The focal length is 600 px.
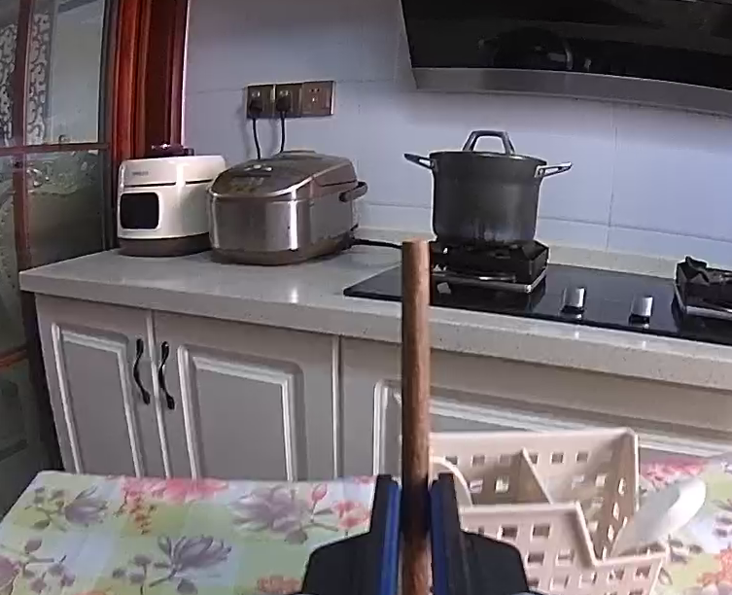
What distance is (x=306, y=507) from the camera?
0.522 m

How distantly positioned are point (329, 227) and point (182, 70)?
777 millimetres

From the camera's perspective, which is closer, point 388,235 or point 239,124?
point 388,235

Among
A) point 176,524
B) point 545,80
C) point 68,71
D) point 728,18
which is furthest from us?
point 68,71

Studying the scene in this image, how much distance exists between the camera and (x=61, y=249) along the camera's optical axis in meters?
1.477

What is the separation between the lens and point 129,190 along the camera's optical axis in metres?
1.269

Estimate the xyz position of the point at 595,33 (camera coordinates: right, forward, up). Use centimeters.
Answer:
(43.2, 102.7, 52.3)

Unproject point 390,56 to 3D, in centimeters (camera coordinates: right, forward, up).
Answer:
(5.0, 135.7, 57.7)

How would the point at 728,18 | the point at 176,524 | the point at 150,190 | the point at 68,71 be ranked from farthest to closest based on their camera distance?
the point at 68,71
the point at 150,190
the point at 728,18
the point at 176,524

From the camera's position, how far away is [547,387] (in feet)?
2.550

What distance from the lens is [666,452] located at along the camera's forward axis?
2.388 feet

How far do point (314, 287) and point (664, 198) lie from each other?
773 mm

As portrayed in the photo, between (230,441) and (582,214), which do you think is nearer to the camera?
(230,441)

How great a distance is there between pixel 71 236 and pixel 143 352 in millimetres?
642

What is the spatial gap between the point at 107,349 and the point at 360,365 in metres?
0.556

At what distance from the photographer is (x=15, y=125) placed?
1265mm

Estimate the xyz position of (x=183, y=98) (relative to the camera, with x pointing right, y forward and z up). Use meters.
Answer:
(-0.532, 1.619, 0.578)

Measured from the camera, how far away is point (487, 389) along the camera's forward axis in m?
0.815

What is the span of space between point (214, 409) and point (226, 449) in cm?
7.9

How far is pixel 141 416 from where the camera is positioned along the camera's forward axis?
1121 millimetres

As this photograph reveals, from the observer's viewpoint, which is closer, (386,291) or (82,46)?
(386,291)

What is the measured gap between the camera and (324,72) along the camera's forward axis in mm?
1432

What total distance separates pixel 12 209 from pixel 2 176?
9.0 centimetres
